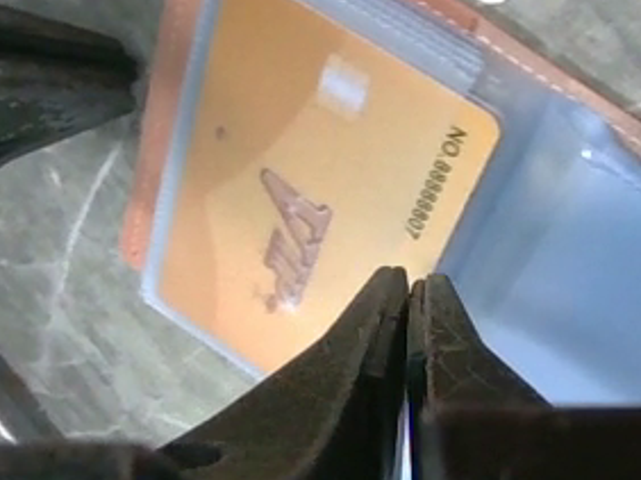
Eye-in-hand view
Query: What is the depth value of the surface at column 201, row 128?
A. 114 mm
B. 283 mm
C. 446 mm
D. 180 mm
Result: D
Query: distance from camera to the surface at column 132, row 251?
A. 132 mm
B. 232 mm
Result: B
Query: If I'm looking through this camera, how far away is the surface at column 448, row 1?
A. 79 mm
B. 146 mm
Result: B
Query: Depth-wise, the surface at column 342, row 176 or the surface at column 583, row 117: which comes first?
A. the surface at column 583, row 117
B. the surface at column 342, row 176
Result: A
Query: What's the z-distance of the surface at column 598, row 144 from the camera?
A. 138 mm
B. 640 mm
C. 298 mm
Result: A
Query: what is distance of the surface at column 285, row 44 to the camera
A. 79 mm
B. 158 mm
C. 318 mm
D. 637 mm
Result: B
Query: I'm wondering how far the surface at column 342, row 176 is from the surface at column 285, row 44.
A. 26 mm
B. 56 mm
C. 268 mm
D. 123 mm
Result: A
